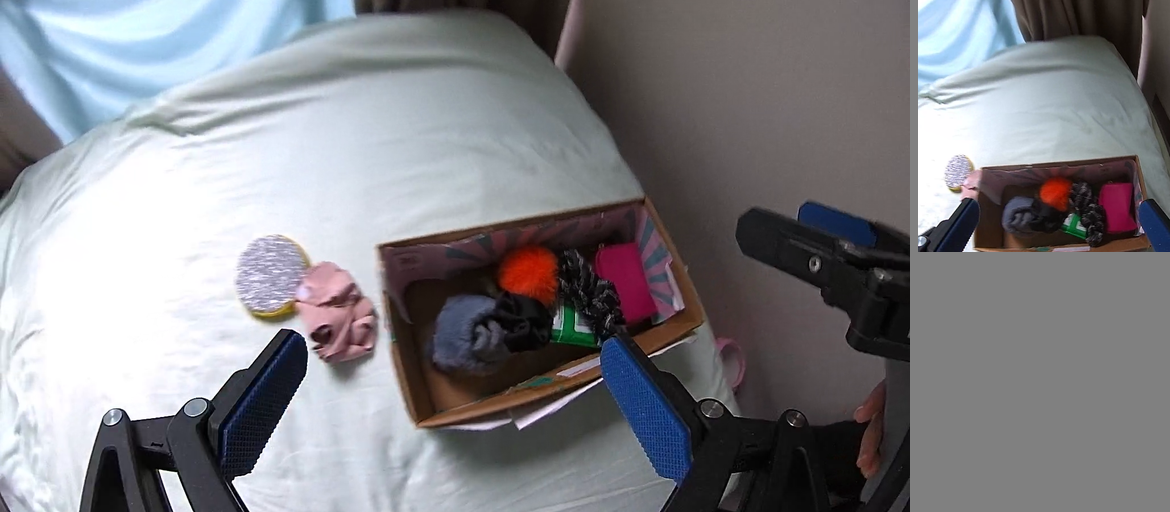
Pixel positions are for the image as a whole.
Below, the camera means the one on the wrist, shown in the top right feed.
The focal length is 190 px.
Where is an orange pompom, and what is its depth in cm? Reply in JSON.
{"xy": [1056, 190], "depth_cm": 34.5}
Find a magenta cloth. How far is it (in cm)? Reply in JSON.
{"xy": [1117, 206], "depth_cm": 32.3}
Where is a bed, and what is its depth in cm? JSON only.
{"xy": [1026, 110], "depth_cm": 55.2}
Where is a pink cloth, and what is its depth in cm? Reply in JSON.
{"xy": [970, 183], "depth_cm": 44.4}
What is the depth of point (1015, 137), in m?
0.510
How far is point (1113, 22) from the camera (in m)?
0.650
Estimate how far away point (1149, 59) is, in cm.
68.5
